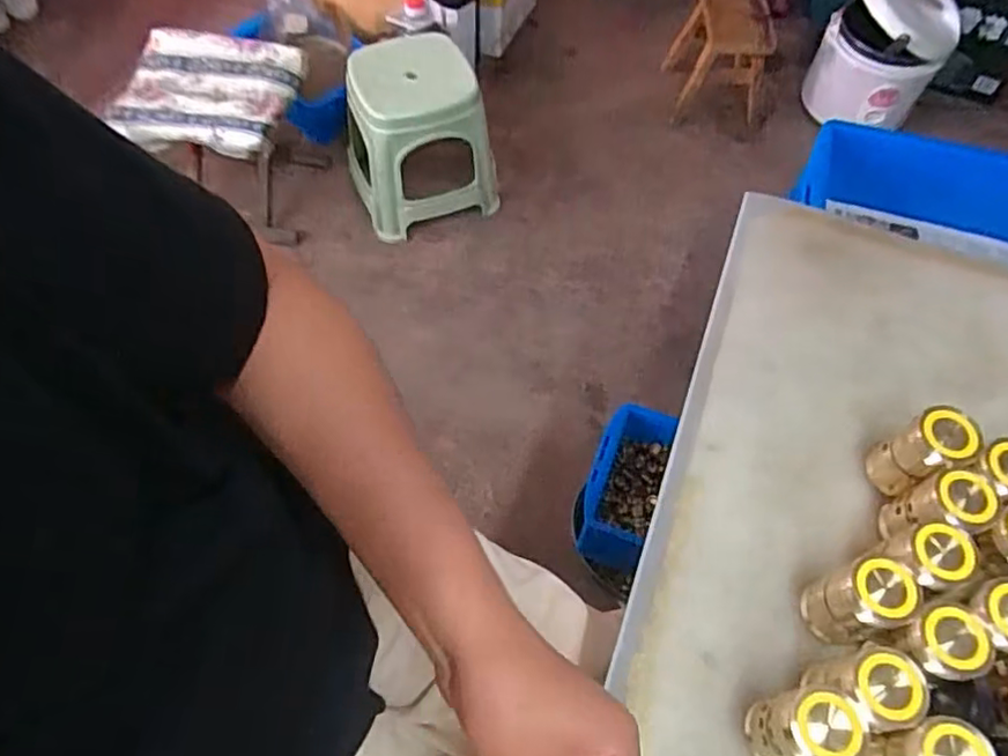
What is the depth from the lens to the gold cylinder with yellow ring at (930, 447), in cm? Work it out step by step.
Opposite edges: (866, 477), (977, 425)
Real size across the line of sight ≈ 7.7 cm
Size in pixels = √((977 - 866)² + (477 - 425)²) = 123 px
Focal length ≈ 690 px
Depth = focal length · real size / size in pixels = 690 · 7.7 / 123 = 43.2 cm
